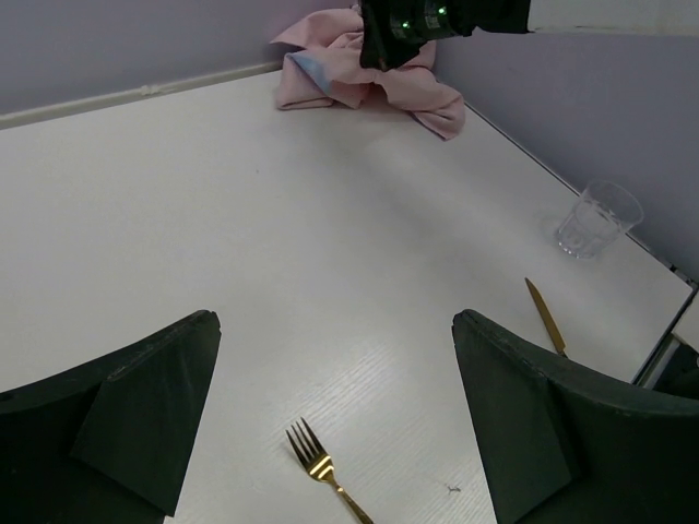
[request] Estimate how much forward motion is left before the fingertips come level with the fork near [322, 468]. (Unit: cm)
[reply] 1.7 centimetres
[request] On which side, left or right, of the fingers is the fork near [322, 468]?
[reply] left
